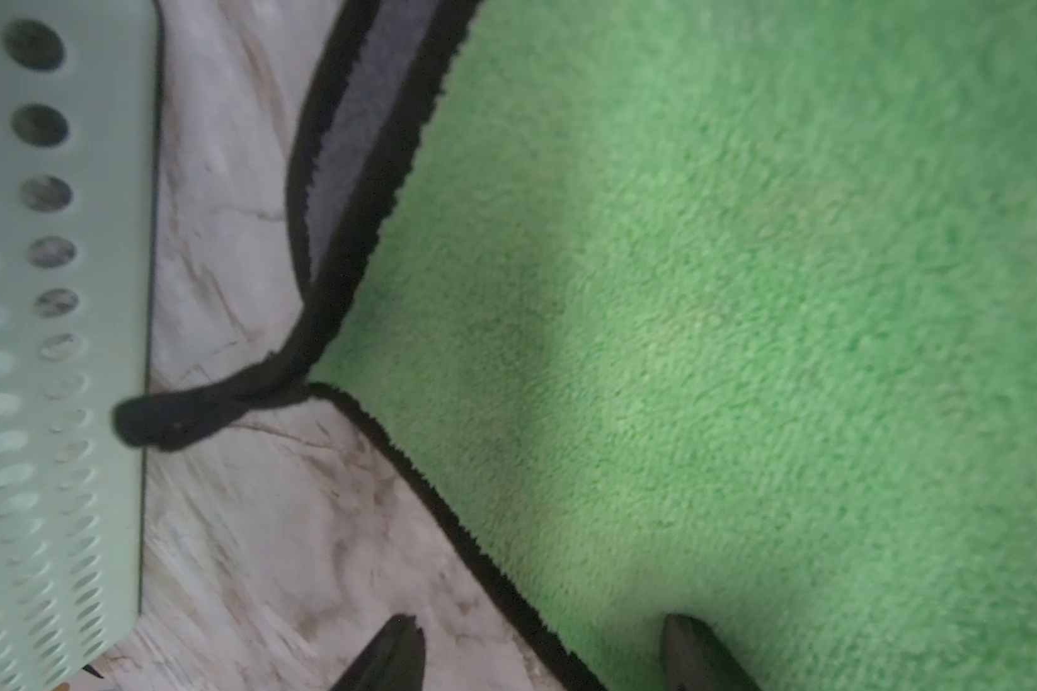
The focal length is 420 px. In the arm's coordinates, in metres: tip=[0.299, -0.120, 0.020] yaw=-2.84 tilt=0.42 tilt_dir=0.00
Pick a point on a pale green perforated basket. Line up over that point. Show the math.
Pale green perforated basket: pixel (50, 64)
Going straight down, the gripper lands at: (562, 595)
Error right in the picture ≈ -0.094 m
Error up in the picture ≈ 0.108 m
Picture right, in the arm's axes = (cos(yaw), sin(yaw)) = (cos(-2.84), sin(-2.84)) = (-0.955, -0.297)
Picture up, in the arm's axes = (-sin(yaw), cos(yaw)) = (0.297, -0.955)
Move = error right · picture right + error up · picture up = -0.094 · (-0.955, -0.297) + 0.108 · (0.297, -0.955) = (0.122, -0.075) m
Target = tip + move = (0.299, -0.120) + (0.122, -0.075) = (0.421, -0.195) m
Distance to move = √(0.122² + (-0.075)²) = 0.143 m
Lined up to begin with (within 0.02 m)? 0.143 ≥ 0.02, so no
